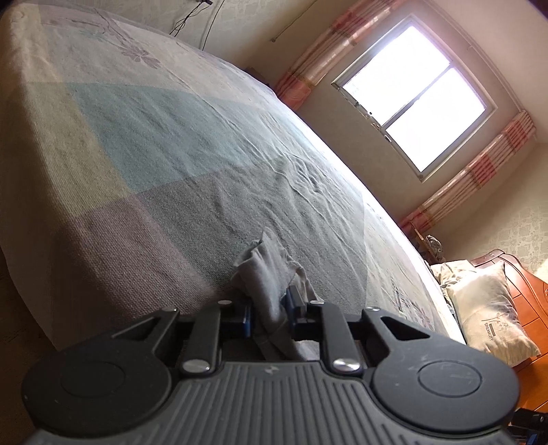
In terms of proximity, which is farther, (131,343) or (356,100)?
(356,100)

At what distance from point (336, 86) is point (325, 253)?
2.60m

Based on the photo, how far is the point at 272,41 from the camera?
6.662 ft

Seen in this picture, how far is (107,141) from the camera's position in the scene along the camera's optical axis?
0.17m

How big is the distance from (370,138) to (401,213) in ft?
2.81

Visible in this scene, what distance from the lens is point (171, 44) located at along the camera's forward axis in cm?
55.7

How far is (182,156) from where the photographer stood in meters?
0.23

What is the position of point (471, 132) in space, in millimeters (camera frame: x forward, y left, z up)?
(1986, -2195, 1079)

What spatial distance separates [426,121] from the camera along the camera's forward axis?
2200 mm

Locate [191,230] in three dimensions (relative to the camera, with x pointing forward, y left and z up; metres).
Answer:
(0.185, 0.060, 0.000)

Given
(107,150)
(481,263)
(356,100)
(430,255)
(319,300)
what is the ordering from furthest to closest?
(356,100) → (430,255) → (481,263) → (319,300) → (107,150)

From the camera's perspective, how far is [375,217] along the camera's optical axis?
2.699ft

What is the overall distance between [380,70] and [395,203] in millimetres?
1498

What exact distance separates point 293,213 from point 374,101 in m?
2.66

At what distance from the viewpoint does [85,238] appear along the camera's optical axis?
0.377 ft

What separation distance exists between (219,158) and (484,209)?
2.95 m

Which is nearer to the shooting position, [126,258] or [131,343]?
[131,343]

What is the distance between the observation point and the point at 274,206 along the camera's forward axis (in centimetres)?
30.0

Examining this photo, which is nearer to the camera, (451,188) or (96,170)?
(96,170)

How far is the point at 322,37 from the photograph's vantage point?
79.29 inches

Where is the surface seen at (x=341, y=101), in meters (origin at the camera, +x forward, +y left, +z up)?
(2.308, -0.727, 1.324)

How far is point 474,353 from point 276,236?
216mm

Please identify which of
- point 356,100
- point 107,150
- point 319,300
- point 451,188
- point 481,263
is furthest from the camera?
point 356,100
